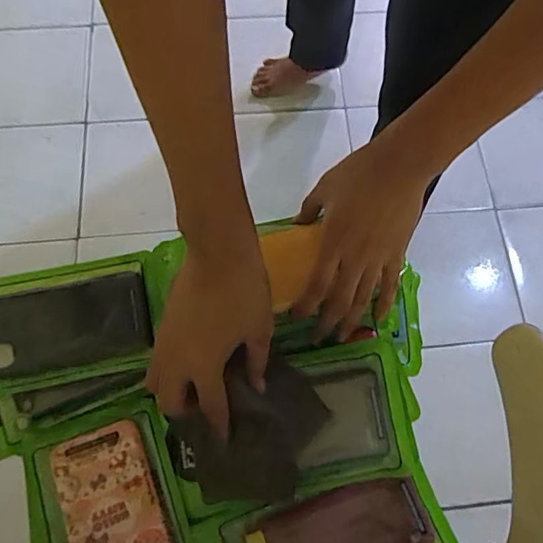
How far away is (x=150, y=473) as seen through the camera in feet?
1.411

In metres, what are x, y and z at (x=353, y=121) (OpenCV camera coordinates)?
(0.190, -0.344, 1.184)

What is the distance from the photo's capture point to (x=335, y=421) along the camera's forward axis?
42.2 cm

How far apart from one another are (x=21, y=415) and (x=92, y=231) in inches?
27.65

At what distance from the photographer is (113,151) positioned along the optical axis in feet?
3.903

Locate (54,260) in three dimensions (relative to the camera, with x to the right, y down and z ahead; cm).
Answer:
(-43.4, -2.0, 108.7)

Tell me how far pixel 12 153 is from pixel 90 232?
0.264 metres

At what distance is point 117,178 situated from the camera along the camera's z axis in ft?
3.833

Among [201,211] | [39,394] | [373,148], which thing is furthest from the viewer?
[39,394]

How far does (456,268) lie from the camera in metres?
1.114

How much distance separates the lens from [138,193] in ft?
3.784

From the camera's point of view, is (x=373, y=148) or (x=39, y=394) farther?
(x=39, y=394)

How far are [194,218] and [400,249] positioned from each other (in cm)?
17.6

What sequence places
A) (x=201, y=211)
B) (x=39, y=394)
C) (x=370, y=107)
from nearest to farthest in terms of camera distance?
(x=201, y=211)
(x=39, y=394)
(x=370, y=107)

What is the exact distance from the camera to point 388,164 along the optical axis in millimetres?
384

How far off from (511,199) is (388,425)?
84.7cm

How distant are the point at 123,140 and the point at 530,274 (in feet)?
3.072

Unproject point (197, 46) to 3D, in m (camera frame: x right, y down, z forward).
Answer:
(-0.042, -0.131, 0.314)

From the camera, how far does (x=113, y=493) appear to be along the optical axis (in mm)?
424

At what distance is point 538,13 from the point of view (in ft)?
1.002

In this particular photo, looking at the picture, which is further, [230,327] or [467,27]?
[467,27]
